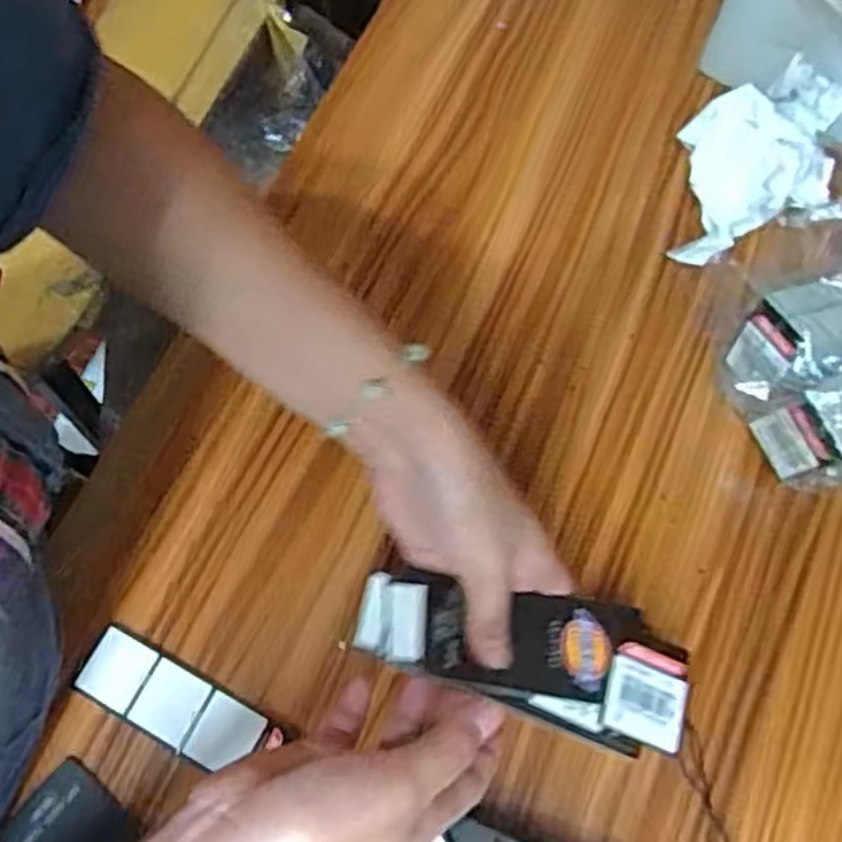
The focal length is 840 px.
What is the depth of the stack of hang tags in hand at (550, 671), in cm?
38.1
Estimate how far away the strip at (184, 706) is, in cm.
43.2
